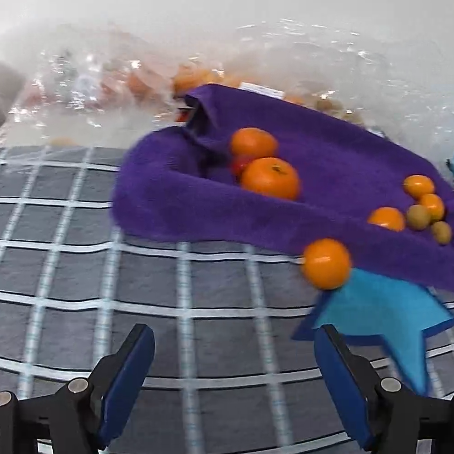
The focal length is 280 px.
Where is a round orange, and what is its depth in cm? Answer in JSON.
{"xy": [327, 262], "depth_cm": 16.1}
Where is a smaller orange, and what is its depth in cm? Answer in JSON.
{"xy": [389, 217], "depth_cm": 19.9}
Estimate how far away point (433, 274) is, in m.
0.196
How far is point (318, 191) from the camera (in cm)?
23.9
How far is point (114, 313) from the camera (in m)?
0.134
